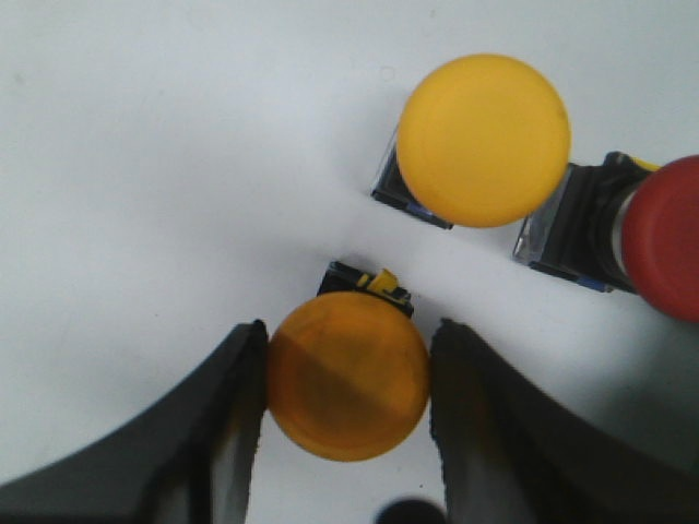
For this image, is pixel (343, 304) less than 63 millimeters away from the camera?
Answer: nope
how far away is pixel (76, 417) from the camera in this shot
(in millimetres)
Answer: 194
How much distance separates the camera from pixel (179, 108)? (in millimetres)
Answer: 190
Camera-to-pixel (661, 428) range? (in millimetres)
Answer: 202
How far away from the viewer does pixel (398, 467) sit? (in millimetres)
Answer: 200
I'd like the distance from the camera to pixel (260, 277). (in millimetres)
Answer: 195
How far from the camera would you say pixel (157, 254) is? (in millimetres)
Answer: 193
